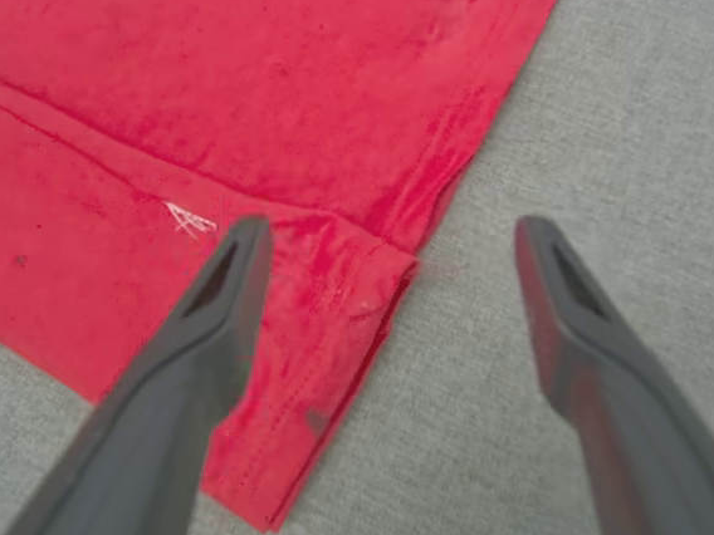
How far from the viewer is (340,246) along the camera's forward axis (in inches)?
8.28

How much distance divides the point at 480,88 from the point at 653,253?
0.09m

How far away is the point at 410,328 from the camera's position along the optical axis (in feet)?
0.68

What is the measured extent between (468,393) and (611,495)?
13.1cm

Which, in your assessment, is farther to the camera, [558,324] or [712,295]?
[712,295]

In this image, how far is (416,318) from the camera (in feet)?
0.68

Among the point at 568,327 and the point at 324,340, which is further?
the point at 324,340

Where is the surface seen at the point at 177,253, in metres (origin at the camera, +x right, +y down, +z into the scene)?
(-0.060, -0.005, 0.211)

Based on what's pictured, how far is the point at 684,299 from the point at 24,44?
26.1 centimetres

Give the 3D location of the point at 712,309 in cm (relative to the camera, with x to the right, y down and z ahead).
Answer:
(12.0, 1.4, 20.5)

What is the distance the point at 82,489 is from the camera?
67mm

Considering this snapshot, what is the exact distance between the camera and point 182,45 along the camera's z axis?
9.20 inches

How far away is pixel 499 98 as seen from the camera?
22.2 cm

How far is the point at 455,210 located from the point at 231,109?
0.09 meters

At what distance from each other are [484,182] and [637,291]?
0.06m

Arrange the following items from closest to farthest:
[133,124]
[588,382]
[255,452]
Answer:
[588,382], [255,452], [133,124]

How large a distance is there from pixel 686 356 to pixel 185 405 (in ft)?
0.59

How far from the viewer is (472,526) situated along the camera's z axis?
19.5 cm

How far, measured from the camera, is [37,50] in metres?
0.24

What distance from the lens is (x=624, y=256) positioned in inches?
8.25

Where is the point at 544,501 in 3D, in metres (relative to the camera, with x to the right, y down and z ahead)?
(0.058, 0.071, 0.195)

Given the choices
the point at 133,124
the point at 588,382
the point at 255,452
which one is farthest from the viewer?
the point at 133,124

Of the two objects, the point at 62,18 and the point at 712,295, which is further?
the point at 62,18
